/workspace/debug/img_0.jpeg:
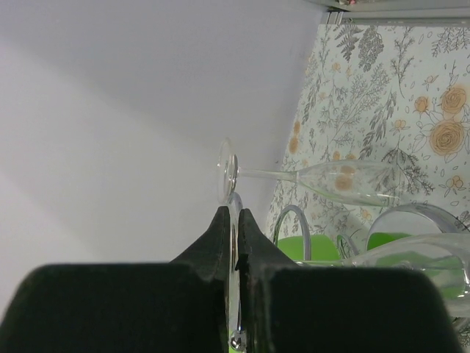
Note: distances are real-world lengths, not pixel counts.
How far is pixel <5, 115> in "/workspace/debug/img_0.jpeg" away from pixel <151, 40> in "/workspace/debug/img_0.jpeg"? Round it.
roughly 12 in
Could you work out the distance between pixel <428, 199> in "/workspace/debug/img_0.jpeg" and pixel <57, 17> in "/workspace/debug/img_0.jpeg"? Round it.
roughly 25 in
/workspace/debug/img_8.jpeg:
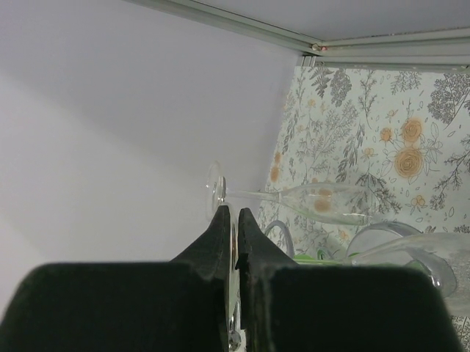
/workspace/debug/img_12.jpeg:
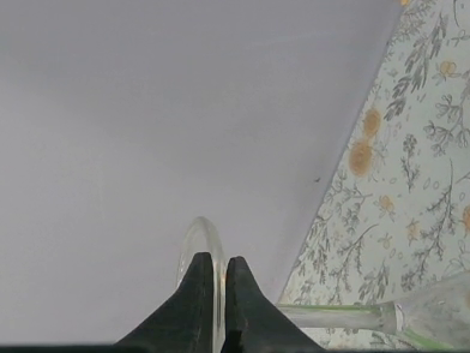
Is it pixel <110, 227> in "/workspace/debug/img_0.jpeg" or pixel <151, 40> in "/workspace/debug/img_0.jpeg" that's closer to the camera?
pixel <151, 40> in "/workspace/debug/img_0.jpeg"
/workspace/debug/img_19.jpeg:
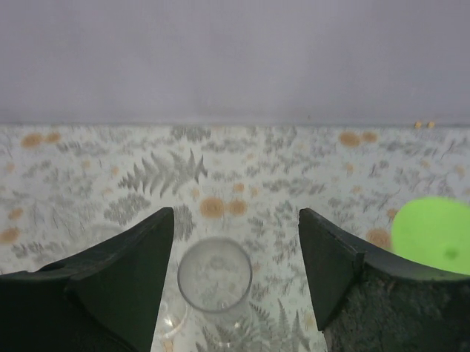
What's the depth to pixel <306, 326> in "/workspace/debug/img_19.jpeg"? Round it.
roughly 15 in
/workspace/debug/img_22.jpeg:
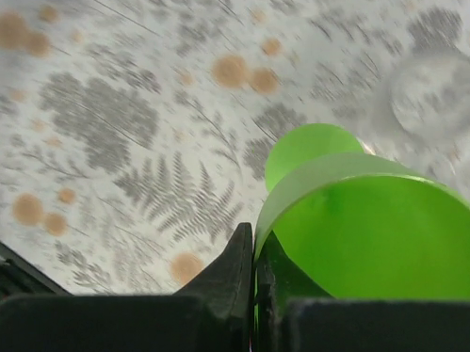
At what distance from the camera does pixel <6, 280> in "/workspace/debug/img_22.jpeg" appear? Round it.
roughly 19 in
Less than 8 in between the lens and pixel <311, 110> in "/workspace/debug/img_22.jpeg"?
nope
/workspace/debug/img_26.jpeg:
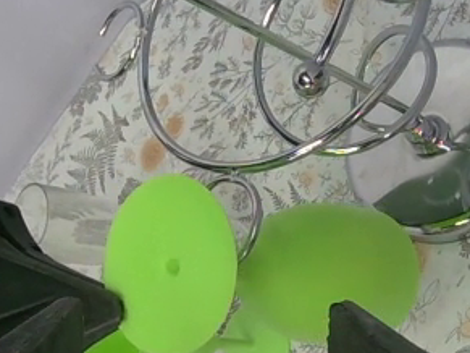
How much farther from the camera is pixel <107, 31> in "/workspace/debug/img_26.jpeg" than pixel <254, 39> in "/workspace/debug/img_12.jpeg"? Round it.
13 in
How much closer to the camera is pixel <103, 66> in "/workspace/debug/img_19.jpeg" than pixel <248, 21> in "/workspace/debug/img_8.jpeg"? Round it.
3 in
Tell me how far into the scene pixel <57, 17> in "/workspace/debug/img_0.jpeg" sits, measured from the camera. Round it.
roughly 19 in
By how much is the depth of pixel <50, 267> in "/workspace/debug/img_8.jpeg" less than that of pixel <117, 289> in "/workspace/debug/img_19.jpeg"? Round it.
2 in
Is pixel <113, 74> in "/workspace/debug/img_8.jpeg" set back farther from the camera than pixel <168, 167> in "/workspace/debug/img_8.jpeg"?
nope
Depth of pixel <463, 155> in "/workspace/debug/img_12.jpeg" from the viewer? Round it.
roughly 15 in
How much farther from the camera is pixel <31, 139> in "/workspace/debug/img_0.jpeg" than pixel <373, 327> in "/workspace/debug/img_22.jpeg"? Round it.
21 in
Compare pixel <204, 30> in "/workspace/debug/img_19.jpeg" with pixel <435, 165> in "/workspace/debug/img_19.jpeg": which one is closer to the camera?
pixel <204, 30> in "/workspace/debug/img_19.jpeg"
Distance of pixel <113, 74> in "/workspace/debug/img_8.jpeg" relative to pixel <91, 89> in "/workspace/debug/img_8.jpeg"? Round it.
roughly 2 in
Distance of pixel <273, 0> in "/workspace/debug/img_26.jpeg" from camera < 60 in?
yep
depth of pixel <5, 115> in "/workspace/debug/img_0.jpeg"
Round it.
roughly 21 in
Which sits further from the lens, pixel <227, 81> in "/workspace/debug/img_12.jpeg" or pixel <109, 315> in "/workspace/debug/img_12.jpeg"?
pixel <109, 315> in "/workspace/debug/img_12.jpeg"
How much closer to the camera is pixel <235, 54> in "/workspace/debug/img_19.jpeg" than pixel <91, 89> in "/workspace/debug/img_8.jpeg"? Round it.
4 in
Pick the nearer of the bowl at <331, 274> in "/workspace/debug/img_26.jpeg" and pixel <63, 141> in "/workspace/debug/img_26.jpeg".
the bowl at <331, 274> in "/workspace/debug/img_26.jpeg"
